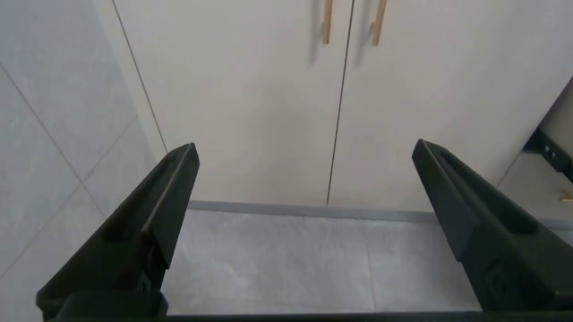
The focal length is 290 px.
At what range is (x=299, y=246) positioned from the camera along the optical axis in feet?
2.906

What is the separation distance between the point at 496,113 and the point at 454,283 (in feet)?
1.586

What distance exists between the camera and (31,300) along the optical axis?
1.307 feet

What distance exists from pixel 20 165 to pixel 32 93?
97 millimetres

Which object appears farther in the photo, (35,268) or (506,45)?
(506,45)

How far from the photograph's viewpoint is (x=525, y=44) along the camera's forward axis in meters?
0.503

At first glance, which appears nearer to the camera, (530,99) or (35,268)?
(35,268)

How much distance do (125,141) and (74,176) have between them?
155 mm

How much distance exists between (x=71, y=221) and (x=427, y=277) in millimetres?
855

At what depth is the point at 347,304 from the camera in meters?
0.764

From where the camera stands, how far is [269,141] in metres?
0.689

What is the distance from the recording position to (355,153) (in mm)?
700

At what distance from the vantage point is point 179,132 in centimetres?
68.0

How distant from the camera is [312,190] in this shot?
803mm

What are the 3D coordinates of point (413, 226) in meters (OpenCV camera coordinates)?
(0.413, 0.198, 0.929)

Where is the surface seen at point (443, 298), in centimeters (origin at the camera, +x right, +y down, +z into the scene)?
(42.9, 35.9, 77.4)

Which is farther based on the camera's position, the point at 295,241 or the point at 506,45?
the point at 295,241
